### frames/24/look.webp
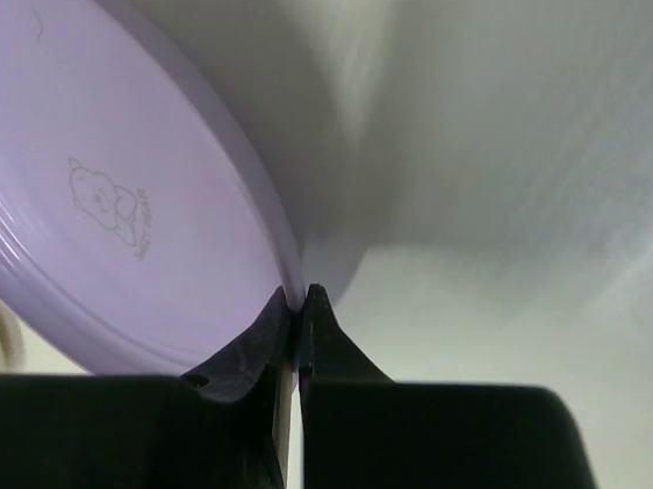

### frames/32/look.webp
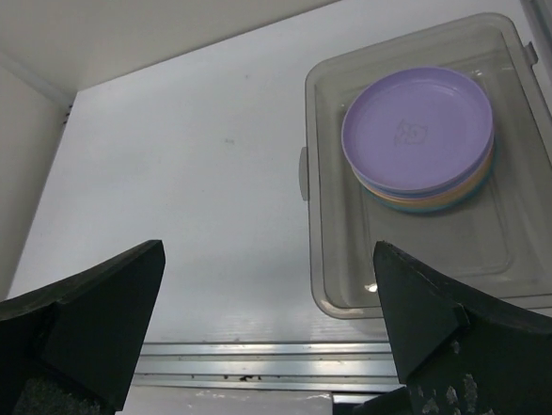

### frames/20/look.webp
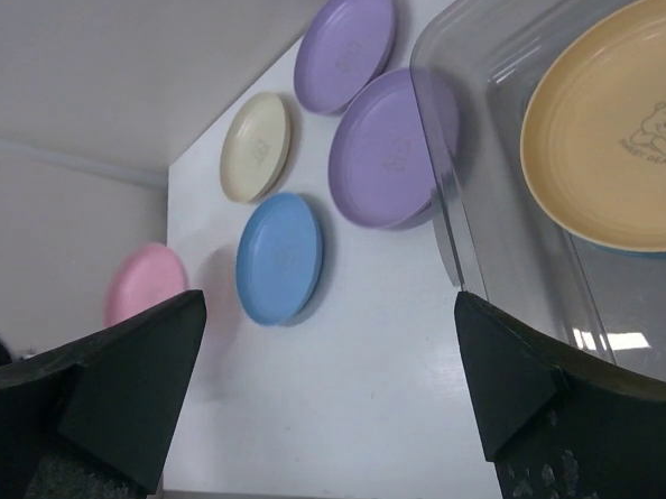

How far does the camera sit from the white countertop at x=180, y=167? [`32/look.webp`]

30.4 in

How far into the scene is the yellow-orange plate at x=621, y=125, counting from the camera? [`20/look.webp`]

13.2 in

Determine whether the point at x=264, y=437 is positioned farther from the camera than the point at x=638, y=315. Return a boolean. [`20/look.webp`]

True

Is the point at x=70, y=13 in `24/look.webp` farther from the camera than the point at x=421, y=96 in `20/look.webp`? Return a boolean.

False

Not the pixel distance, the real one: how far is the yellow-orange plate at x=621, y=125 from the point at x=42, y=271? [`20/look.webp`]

38.6 in

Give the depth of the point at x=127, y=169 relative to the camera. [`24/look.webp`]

6.3 in

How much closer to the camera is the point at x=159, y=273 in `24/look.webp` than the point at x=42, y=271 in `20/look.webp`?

27.3 in

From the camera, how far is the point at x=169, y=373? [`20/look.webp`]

4.8 in

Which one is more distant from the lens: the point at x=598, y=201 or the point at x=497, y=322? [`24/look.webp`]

The point at x=497, y=322

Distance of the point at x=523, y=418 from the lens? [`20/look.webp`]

3.6 in

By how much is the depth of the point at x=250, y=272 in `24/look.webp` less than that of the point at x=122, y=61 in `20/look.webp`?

23.7 in

